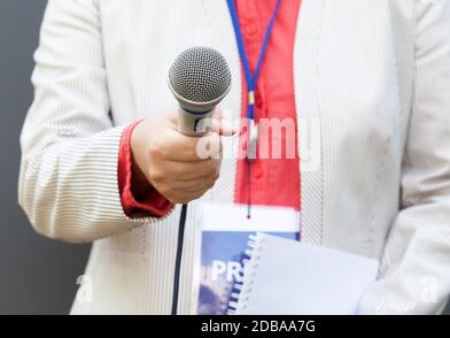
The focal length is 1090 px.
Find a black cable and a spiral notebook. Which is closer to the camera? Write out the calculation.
Black cable: pixel (178, 259), depth: about 96.3 cm
Spiral notebook: pixel (300, 279), depth: about 114.7 cm
Compare the depths: 96.3 < 114.7
Closer to the camera: black cable
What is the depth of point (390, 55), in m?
1.202
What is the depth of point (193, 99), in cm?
78.8
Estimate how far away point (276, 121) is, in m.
1.141
